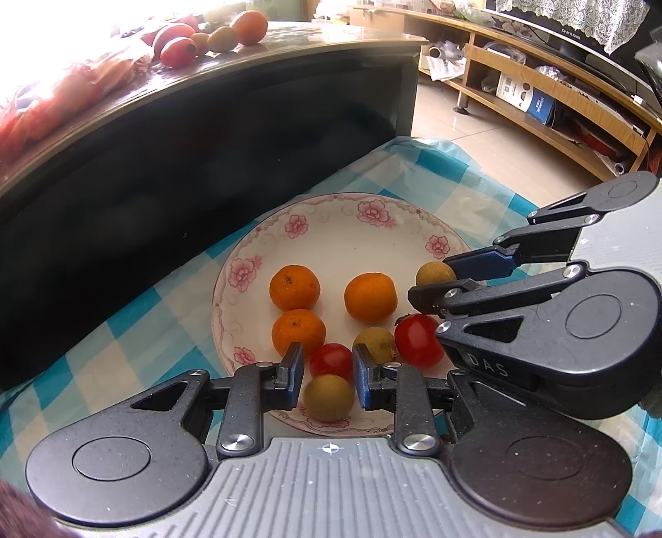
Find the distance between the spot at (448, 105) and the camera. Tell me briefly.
It's about 106.2cm away.
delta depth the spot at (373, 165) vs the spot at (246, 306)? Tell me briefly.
10.2cm, approximately.
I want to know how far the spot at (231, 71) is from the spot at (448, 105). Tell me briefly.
Around 119.8cm.
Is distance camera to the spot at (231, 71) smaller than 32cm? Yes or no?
yes
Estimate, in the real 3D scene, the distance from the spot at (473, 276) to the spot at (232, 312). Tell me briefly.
Roughly 15.0cm.
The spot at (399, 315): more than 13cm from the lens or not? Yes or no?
yes
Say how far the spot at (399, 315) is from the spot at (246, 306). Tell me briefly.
About 10.3cm.
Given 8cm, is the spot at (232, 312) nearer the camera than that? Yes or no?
no
